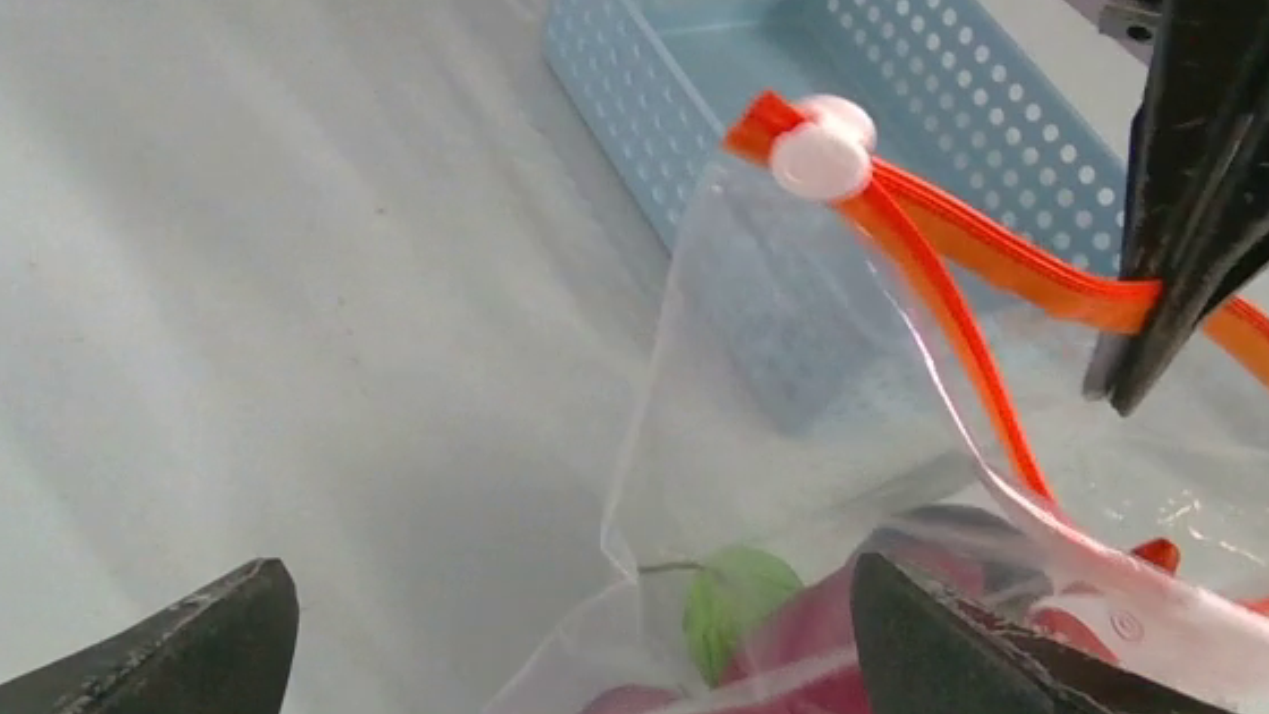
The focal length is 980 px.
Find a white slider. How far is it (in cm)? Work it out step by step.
Position in the image: (823, 153)
Opposite edges: (804, 197), (851, 102)
Apparent size = √((851 − 804)² + (197 − 102)²) = 106 px
True size ≈ 1.7 cm
Distance = focal length × true size / apparent size = 980 × 1.7 / 106 = 15.7 cm
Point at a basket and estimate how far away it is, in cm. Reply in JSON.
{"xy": [823, 12], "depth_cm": 58.9}
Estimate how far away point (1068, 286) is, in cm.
19.2
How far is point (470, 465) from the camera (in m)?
0.39
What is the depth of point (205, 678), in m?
0.11
